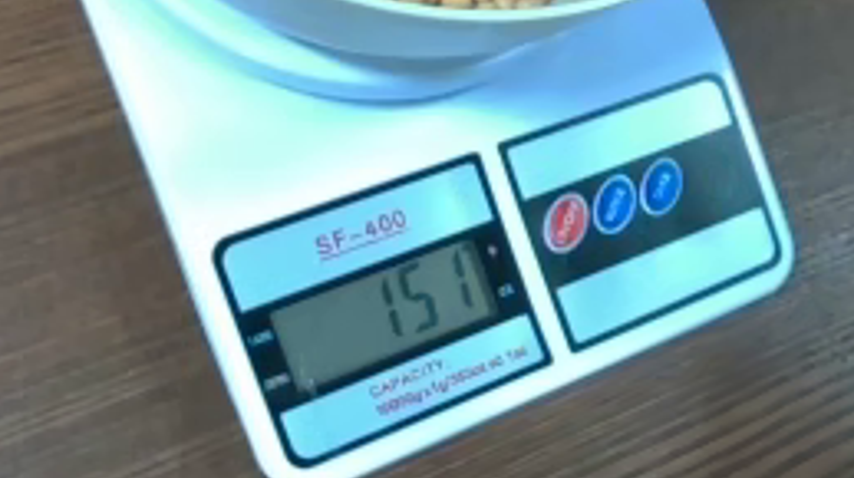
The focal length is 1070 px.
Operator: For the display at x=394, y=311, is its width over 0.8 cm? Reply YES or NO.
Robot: YES
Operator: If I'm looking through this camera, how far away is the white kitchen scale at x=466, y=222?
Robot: 26.3 cm
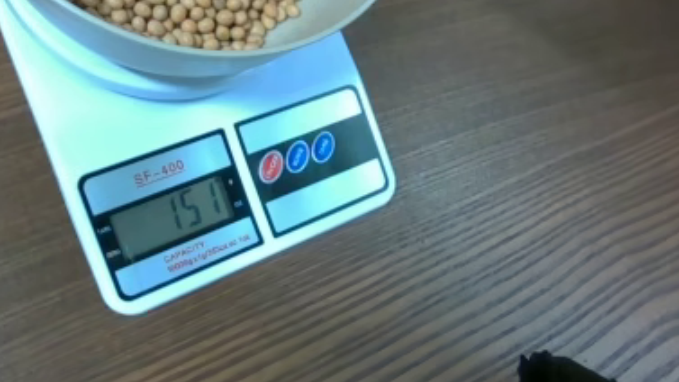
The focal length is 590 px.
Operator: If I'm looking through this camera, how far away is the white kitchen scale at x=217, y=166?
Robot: 26.3 cm
